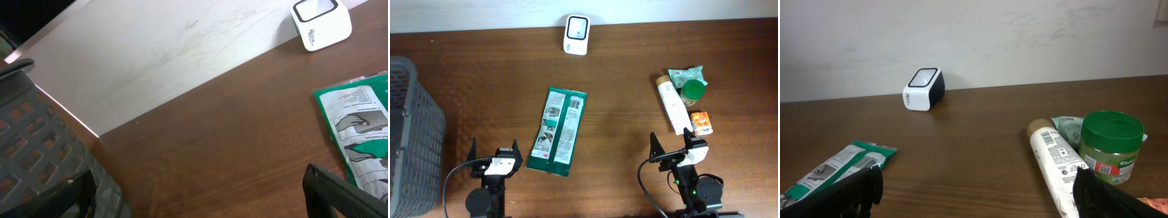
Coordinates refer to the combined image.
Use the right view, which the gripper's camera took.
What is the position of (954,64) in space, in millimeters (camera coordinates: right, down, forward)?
(-57, -137, 624)

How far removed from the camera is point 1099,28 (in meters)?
0.515

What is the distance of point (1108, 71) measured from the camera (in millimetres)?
563

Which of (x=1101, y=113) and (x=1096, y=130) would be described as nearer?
(x=1096, y=130)

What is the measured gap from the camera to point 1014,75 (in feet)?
2.000

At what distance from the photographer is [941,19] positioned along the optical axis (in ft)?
1.850

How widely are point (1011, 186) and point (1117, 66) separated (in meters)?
0.498

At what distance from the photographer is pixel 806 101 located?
0.795 metres

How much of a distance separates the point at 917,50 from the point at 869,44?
16.4 centimetres

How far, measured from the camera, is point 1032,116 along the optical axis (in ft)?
1.493

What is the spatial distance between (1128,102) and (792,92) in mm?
1134

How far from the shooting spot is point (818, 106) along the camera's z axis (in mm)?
719

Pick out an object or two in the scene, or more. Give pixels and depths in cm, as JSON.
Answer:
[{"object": "white tube", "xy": [1058, 163], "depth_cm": 25.1}, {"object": "green-lidded jar", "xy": [1110, 145], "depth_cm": 23.5}]

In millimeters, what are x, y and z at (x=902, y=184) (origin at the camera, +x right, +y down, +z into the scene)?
(-118, 129, 331)

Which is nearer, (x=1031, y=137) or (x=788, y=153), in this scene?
(x=1031, y=137)

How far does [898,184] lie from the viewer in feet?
1.086

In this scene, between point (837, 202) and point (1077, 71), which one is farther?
point (1077, 71)

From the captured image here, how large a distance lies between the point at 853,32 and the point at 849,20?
34 mm
